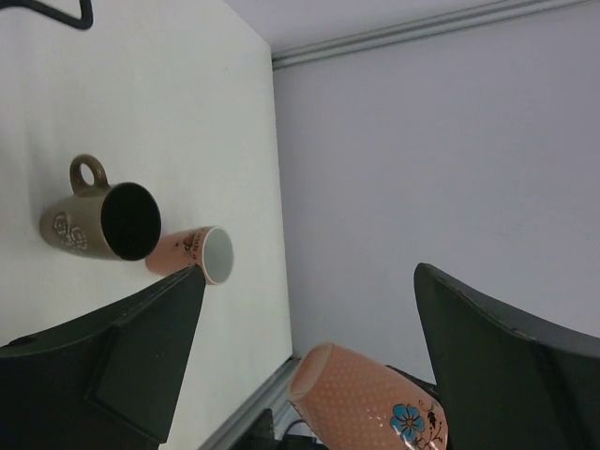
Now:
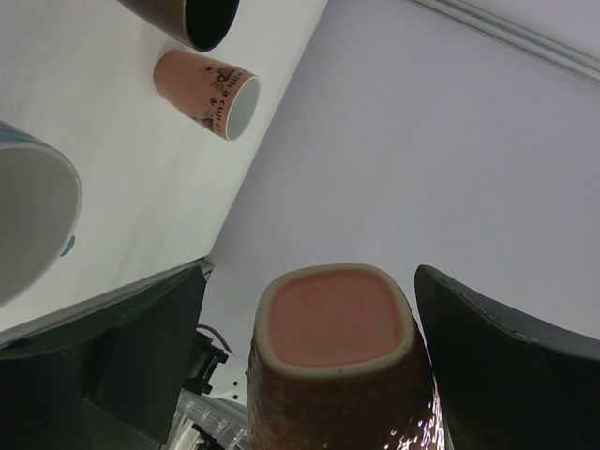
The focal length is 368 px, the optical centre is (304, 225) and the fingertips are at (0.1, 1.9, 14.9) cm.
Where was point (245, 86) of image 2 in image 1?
[207, 242]
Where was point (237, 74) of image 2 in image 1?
[197, 236]
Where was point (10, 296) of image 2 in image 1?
out of view
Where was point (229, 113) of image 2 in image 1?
[205, 268]
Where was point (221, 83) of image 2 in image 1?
[189, 251]
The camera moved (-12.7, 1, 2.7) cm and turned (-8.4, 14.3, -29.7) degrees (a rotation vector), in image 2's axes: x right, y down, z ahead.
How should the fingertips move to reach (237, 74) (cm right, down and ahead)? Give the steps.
Match in image 1: (197, 236)
Lens distortion: small
With the camera's turn undone = (197, 236) rotated by (8.4, -14.3, 29.7) degrees = (113, 95)
Parallax in x = 113 - 237 = -124 px
Pixels from centre = 113 - 304 = -191 px
Depth = (focal length · move right - pixels from centre · move ahead) / parallax = (368 · (-12.7) - (-191) · 2.7) / (-124) = (-4673.6 - (-515.7)) / (-124) = -4157.9 / (-124) = 33.5 cm
Right of the camera ≈ -6.2 cm
Down from the camera ≈ -13.9 cm
From the fingertips = (right, down, depth) - fingertips = (-6.2, -13.9, 33.5) - (0.1, 1.9, 14.9) = (-6.3, -15.8, 18.6) cm
Is that point where the fingertips would close? no
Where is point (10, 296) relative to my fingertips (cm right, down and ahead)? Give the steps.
Match in image 1: out of view, so can't triangulate
Depth ≈ 17.7 cm
Right of the camera ≈ -14.4 cm
Down from the camera ≈ 3.5 cm
From the fingertips = (right, down, depth) - fingertips = (-14.4, 3.5, 17.7) - (0.1, 1.9, 14.9) = (-14.5, 1.6, 2.8) cm
Is that point where the fingertips would close? no
